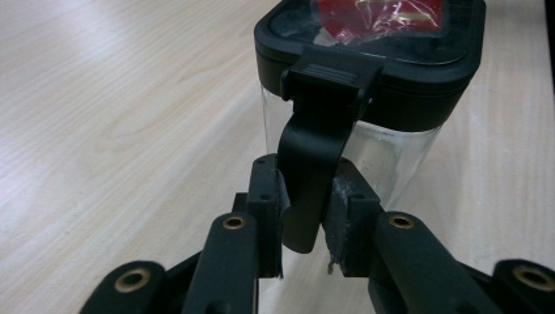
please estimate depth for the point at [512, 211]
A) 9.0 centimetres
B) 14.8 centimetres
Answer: B)
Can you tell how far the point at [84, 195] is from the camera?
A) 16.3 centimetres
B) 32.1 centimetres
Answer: A)
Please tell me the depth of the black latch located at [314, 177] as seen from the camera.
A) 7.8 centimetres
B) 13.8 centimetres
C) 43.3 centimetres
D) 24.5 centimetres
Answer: A)
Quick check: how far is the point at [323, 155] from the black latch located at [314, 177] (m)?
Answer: 0.008 metres
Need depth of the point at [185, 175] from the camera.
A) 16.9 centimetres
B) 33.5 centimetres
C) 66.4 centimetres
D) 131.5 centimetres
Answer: A)
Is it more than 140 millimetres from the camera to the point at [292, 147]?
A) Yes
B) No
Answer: B)
